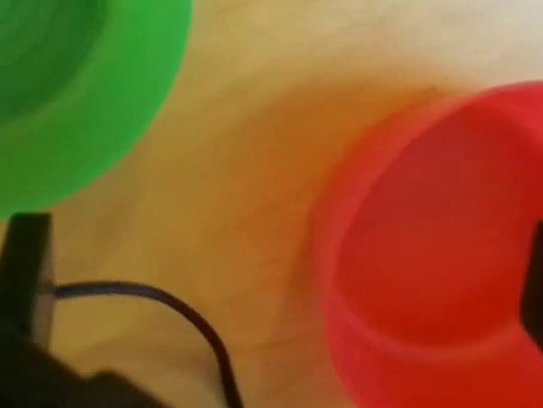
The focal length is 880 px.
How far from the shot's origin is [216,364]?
1.022 feet

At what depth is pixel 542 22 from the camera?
30.7cm

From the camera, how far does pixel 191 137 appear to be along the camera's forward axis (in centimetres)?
28.5

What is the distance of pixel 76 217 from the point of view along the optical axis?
281 mm

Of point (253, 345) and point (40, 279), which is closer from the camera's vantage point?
point (40, 279)

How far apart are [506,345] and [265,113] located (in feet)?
0.392

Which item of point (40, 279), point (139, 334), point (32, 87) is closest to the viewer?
point (40, 279)

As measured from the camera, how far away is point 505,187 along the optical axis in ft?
1.044

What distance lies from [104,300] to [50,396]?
0.665 ft

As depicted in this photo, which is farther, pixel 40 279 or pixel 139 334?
pixel 139 334

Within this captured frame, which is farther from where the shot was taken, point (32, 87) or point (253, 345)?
point (253, 345)

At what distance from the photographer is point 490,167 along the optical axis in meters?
0.315

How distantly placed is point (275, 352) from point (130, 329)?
0.172ft

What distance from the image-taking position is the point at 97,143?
24.1cm

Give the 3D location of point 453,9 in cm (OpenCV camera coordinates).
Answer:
(5.8, -6.4, 29.7)

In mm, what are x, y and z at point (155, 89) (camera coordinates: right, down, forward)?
(-31, -31, 233)

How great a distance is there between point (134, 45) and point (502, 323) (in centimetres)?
16.7

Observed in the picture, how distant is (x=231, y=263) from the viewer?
0.990 ft

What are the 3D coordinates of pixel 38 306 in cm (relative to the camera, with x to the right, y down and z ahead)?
(-3.4, 1.5, 12.6)

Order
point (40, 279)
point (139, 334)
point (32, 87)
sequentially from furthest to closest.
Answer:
point (139, 334), point (32, 87), point (40, 279)

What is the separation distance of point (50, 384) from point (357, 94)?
214mm

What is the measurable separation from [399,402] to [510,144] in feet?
0.307

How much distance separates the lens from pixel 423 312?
323 millimetres
